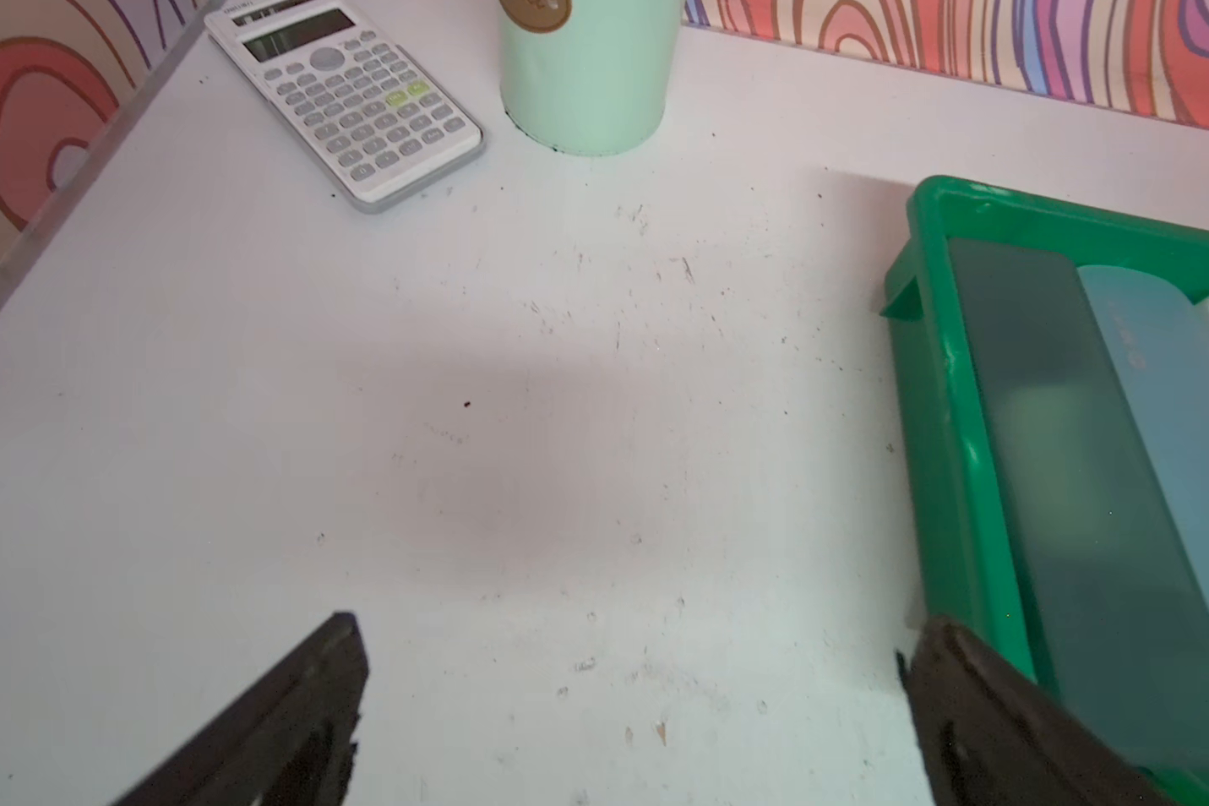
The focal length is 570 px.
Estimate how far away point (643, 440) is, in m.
0.262
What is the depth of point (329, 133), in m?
0.304
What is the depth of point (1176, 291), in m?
0.303
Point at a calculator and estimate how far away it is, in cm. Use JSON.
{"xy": [388, 132], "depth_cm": 31.0}
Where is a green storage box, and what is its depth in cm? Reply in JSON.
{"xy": [967, 564], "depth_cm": 20.5}
